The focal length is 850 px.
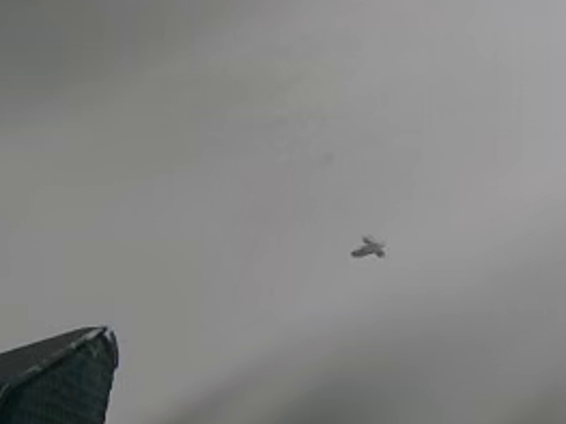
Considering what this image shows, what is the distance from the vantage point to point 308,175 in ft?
0.729

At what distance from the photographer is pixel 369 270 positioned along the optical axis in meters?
0.200

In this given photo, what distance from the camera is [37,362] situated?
8.3cm

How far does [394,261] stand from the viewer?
20.1 centimetres

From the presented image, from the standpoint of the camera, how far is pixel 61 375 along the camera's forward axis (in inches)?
3.39

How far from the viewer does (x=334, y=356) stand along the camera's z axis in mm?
181
